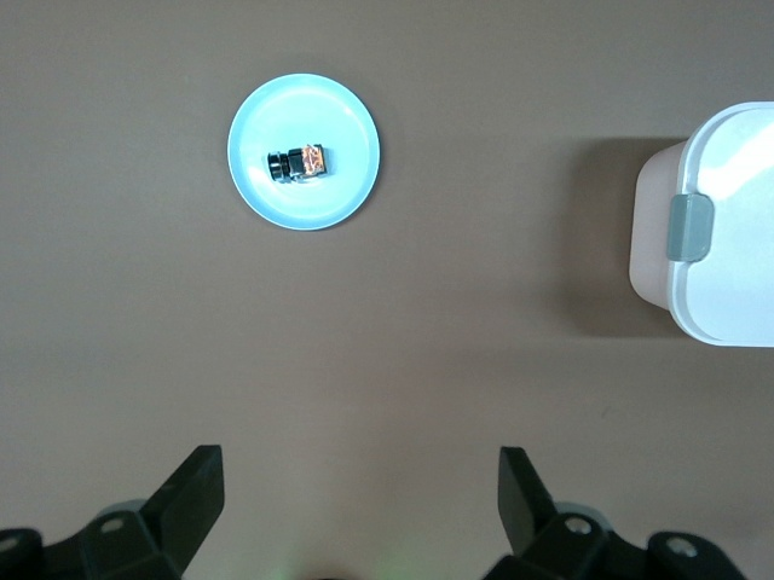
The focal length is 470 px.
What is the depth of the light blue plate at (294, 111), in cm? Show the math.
Real size: about 18.5 cm
Edge pixels: (303, 74), (303, 228)
Size in pixels = 228 - 74 = 154 px
Distance from the camera = focal length * real size / size in pixels = 470 * 18.5 / 154 = 56.5 cm
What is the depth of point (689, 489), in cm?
66.4
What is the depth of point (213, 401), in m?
0.639
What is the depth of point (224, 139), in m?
0.585
